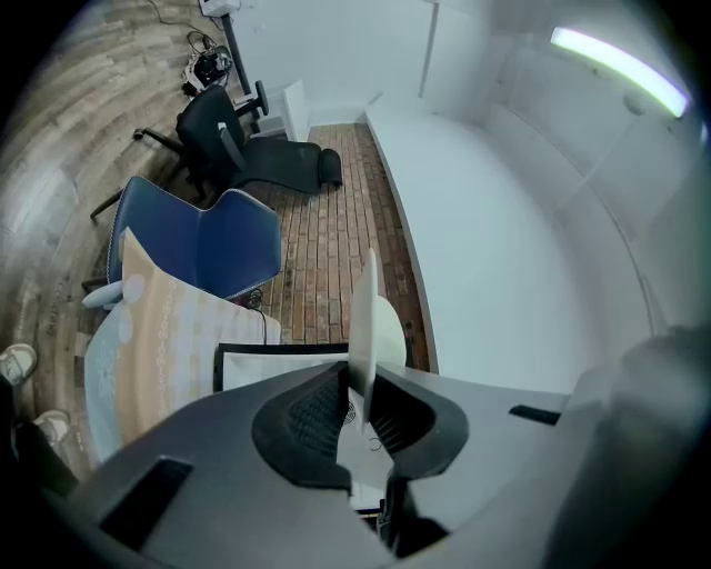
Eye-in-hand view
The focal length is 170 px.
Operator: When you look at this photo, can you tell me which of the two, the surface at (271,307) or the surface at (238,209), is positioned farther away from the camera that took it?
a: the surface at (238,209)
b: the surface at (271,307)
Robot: b
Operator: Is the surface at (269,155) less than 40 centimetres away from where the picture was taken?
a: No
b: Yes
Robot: a
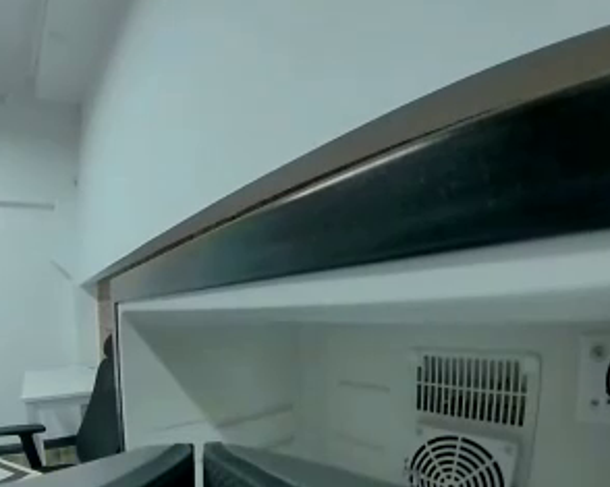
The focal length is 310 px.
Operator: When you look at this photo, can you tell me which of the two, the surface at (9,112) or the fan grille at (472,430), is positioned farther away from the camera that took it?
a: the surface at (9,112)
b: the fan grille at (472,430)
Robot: a
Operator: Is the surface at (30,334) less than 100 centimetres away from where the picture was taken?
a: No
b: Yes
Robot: a
